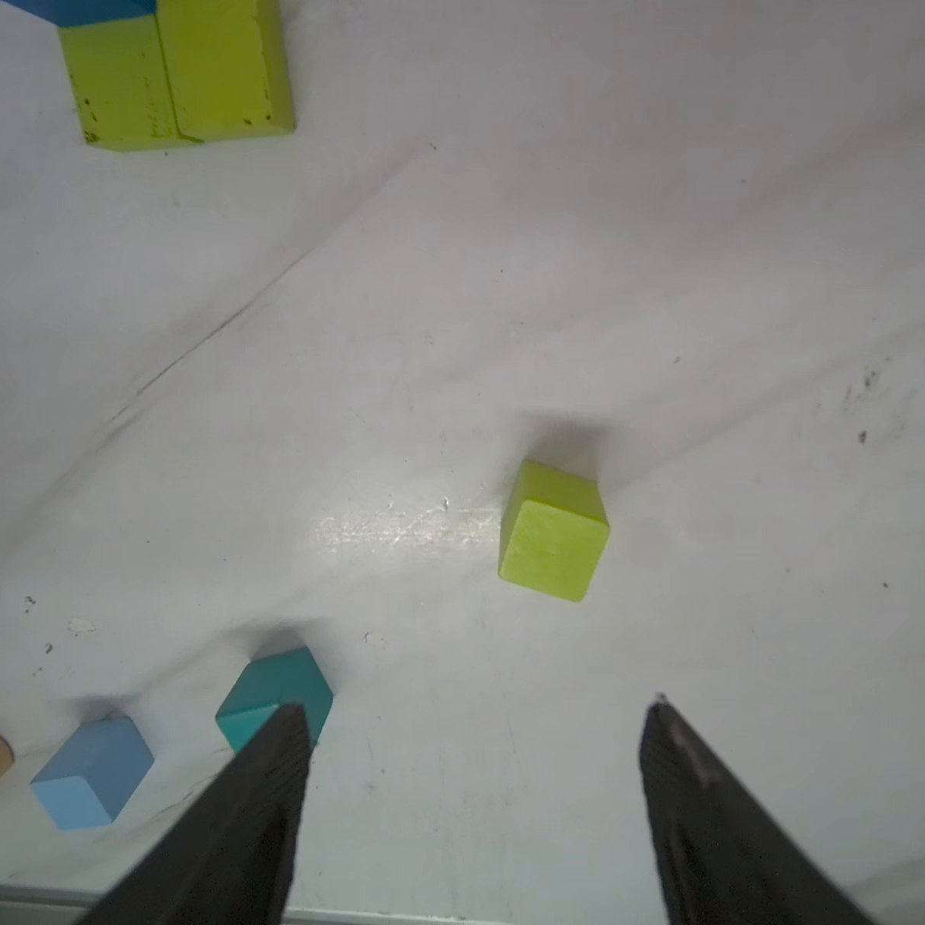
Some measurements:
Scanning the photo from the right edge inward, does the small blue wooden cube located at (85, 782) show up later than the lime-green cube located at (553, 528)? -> yes
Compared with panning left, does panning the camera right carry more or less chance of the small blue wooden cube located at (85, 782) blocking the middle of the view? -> less
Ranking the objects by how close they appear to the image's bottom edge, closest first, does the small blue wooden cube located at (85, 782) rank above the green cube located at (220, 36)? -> yes
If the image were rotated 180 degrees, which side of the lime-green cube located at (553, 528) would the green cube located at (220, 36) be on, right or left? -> right
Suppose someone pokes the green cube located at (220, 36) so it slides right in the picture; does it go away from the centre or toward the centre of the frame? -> toward the centre
